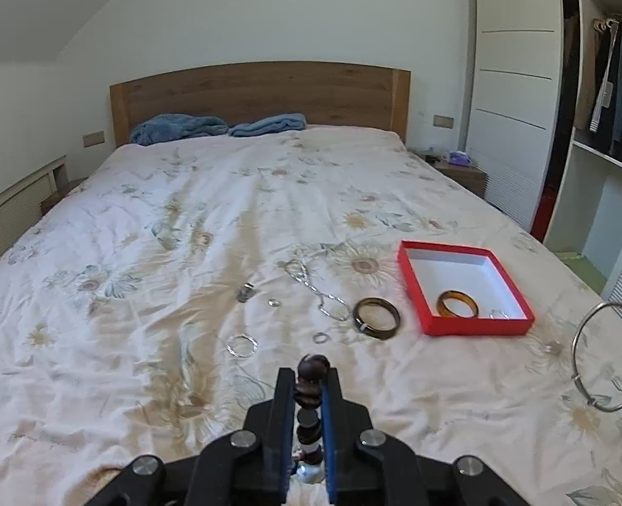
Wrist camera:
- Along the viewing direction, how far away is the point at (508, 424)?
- 288 mm, roughly.
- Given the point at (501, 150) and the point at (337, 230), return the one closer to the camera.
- The point at (337, 230) is closer.
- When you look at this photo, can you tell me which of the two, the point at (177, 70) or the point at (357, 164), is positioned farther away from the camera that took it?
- That would be the point at (177, 70).
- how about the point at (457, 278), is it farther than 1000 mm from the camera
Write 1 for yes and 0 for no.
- 0
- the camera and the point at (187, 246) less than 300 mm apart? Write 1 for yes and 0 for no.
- 0
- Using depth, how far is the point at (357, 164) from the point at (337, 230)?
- Somewhere around 663 mm.
